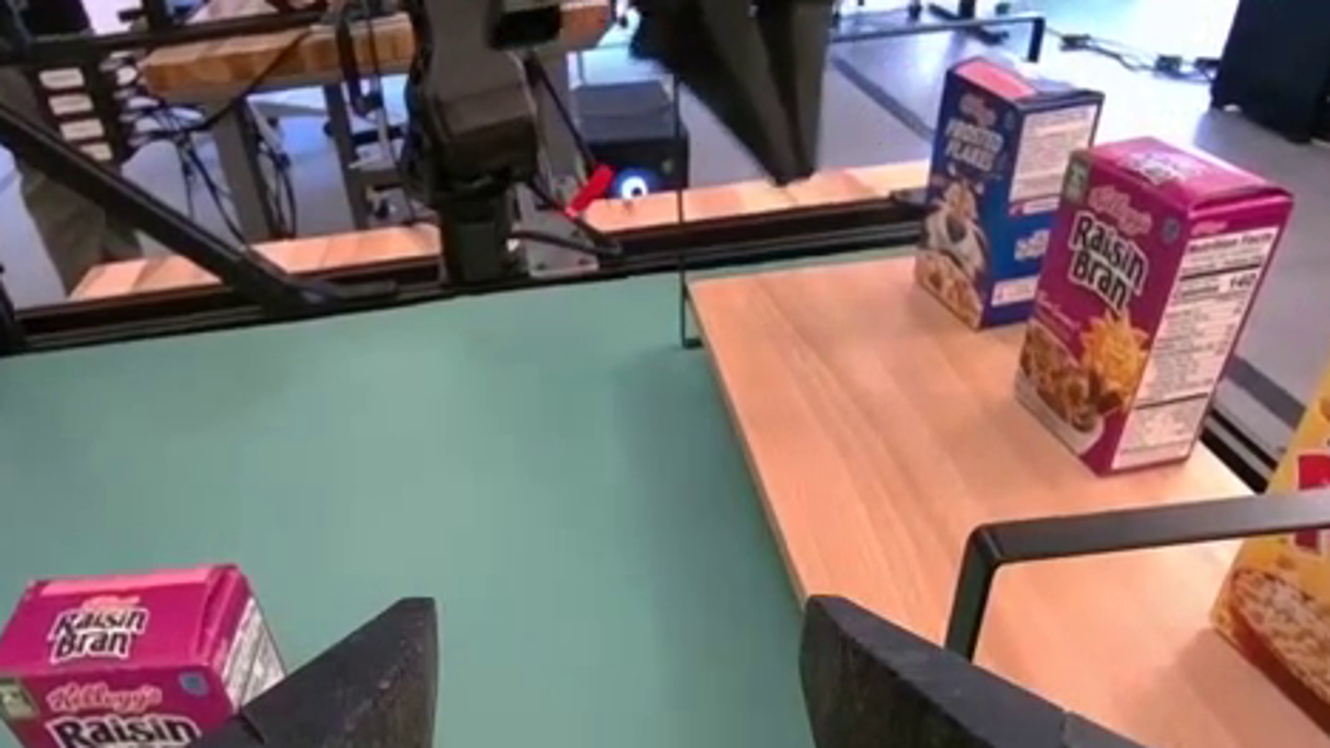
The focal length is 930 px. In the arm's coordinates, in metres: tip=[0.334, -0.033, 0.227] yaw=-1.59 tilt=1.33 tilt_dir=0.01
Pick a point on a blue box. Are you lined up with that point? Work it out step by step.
Blue box: pixel (998, 155)
Spot straight below the gripper: below the image
Offset right in the image ≈ 0.198 m
Offset up in the image ≈ 0.384 m
Image right, in the arm's axes = (cos(yaw), sin(yaw)) = (cos(-1.59), sin(-1.59)) = (-0.019, -1.000)
Image up, in the arm's axes = (-sin(yaw), cos(yaw)) = (1.000, -0.019)
Move = offset right * image right + offset up * image up = 0.198 * (-0.019, -1.000) + 0.384 * (1.000, -0.019) = (0.380, -0.205) m
Goal = tip + move = (0.334, -0.033) + (0.380, -0.205) = (0.714, -0.238) m
Length of the move = sqrt(0.380^2 + (-0.205)^2) = 0.432 m
Lined up (within 0.02 m)? 0.432 >= 0.02, so no
